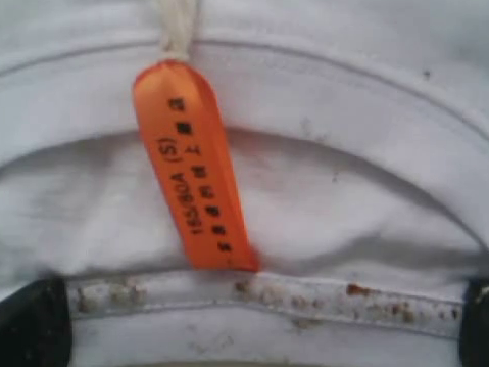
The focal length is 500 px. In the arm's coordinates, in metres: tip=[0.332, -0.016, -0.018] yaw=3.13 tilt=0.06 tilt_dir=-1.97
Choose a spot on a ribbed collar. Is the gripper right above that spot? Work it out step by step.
Ribbed collar: at (266, 312)
Where the gripper would land: (271, 317)
Error right in the picture ≈ -0.001 m
Error up in the picture ≈ 0.004 m
Picture right, in the arm's axes = (cos(yaw), sin(yaw)) = (cos(3.13), sin(3.13)) = (-1.000, 0.012)
Picture up, in the arm's axes = (-sin(yaw), cos(yaw)) = (-0.012, -1.000)
Move = error right * picture right + error up * picture up = -0.001 * (-1.000, 0.012) + 0.004 * (-0.012, -1.000) = (0.001, -0.004) m
Target = tip + move = (0.332, -0.016) + (0.001, -0.004) = (0.333, -0.020) m
Distance to move = sqrt(0.001^2 + (-0.004)^2) = 0.004 m
Lined up (within 0.02 m)? 0.004 < 0.02, so yes
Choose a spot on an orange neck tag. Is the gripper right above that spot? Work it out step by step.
Orange neck tag: at (195, 175)
Where the gripper would land: (271, 317)
Error right in the picture ≈ -0.015 m
Error up in the picture ≈ 0.040 m
Picture right, in the arm's axes = (cos(yaw), sin(yaw)) = (cos(3.13), sin(3.13)) = (-1.000, 0.012)
Picture up, in the arm's axes = (-sin(yaw), cos(yaw)) = (-0.012, -1.000)
Move = error right * picture right + error up * picture up = -0.015 * (-1.000, 0.012) + 0.040 * (-0.012, -1.000) = (0.015, -0.040) m
Target = tip + move = (0.332, -0.016) + (0.015, -0.040) = (0.347, -0.056) m
Distance to move = sqrt(0.015^2 + (-0.040)^2) = 0.043 m
Lined up (within 0.02 m)? 0.043 >= 0.02, so no
